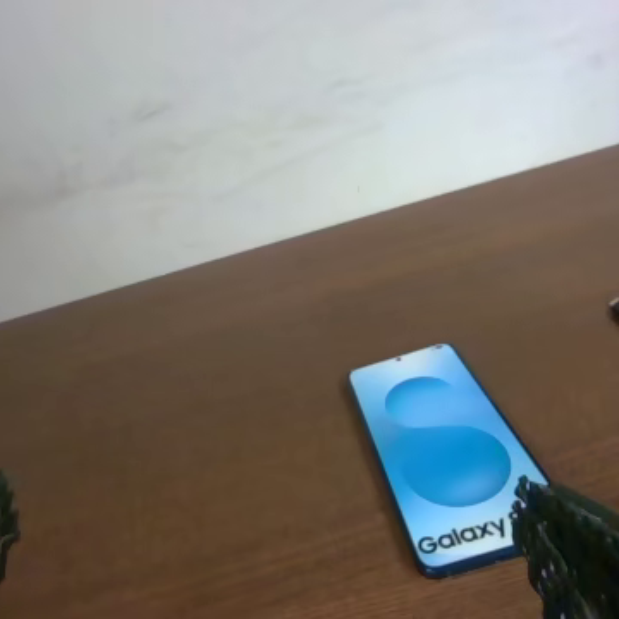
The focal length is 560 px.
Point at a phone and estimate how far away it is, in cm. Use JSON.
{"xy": [456, 458], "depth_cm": 29.9}
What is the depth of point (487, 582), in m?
0.25
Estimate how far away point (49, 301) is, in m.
0.63
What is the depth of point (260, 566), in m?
0.28
